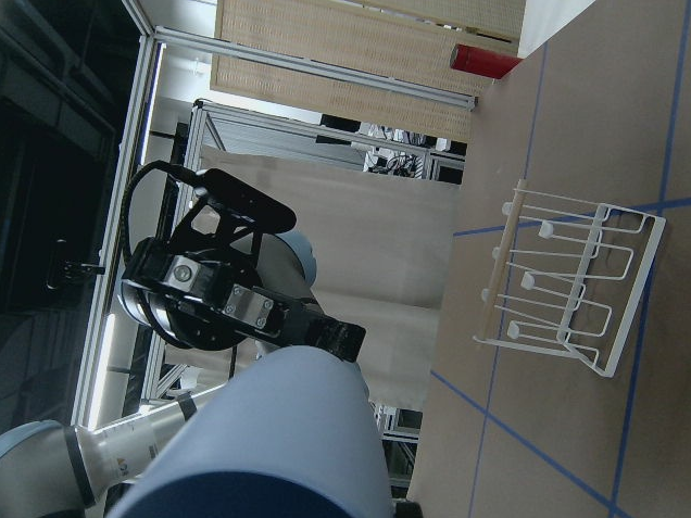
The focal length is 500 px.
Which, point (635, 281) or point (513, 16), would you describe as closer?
point (635, 281)

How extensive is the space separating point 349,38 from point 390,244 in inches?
30.19

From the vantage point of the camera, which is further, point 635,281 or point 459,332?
point 459,332

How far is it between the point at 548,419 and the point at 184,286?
692mm

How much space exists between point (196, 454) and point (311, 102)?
1844 millimetres

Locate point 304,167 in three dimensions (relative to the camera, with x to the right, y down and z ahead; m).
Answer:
(-0.159, -0.356, 1.951)

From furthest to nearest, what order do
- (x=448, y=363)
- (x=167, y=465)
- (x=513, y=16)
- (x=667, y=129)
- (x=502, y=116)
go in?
(x=513, y=16)
(x=448, y=363)
(x=502, y=116)
(x=667, y=129)
(x=167, y=465)

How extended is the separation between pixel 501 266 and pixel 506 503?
484 millimetres

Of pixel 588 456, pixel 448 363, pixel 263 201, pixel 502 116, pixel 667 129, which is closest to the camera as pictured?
pixel 263 201

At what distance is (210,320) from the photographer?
1.286 ft

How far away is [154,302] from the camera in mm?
408

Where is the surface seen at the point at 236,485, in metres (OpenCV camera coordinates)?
(-0.031, 0.065, 0.144)

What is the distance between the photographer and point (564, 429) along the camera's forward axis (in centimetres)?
77.7

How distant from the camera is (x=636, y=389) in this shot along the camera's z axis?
641 millimetres

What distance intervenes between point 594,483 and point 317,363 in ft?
2.21

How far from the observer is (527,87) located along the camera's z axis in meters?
1.12

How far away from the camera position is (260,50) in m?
1.35

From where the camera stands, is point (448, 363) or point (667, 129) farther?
point (448, 363)

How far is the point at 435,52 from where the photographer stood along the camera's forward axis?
5.863 ft

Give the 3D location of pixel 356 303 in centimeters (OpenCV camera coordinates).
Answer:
(4.4, 17.4, 195.5)

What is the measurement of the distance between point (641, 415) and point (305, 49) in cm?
155.6

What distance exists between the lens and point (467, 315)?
48.98 inches

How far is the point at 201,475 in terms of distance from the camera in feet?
0.39
